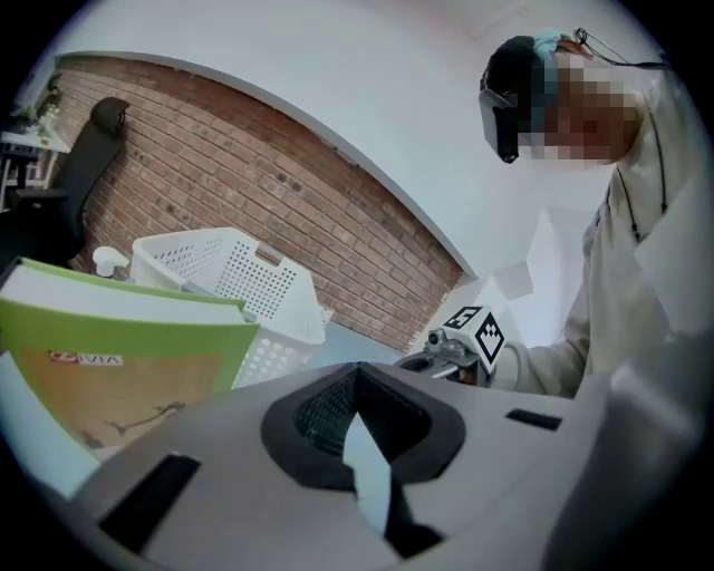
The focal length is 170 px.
I want to know how far point (x=368, y=261) is from the camera. I need it in centimetres. Leave out the unit.
Answer: 81.6
point (x=406, y=398) further than 9 cm from cam
Answer: no
Relative to point (x=248, y=264), how far back does point (x=428, y=172) sit in centimetres? Leave out the unit.
Answer: 18.8
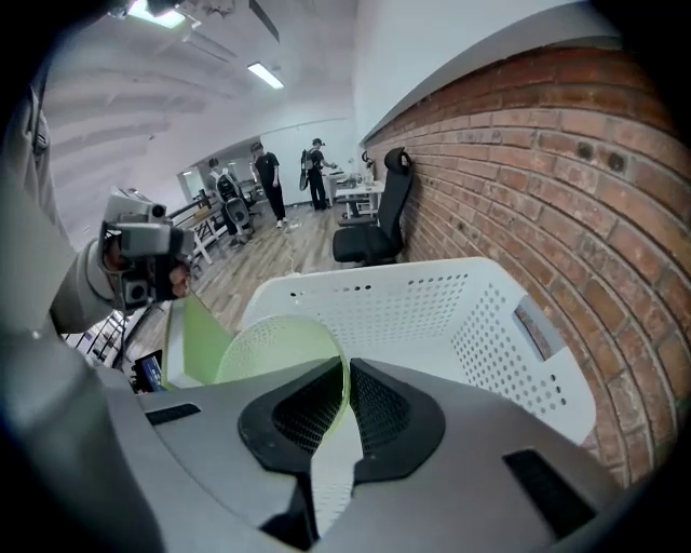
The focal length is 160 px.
I want to know how far point (x=306, y=131) is from the camera. I need it in centimetres. Leave out the unit.
Answer: 305.1
point (x=459, y=181) further than 120 cm from cam
Answer: no
Relative to point (x=402, y=189), how far back does point (x=204, y=272) sit in centimetres? Leave out the unit.
Answer: 127.9
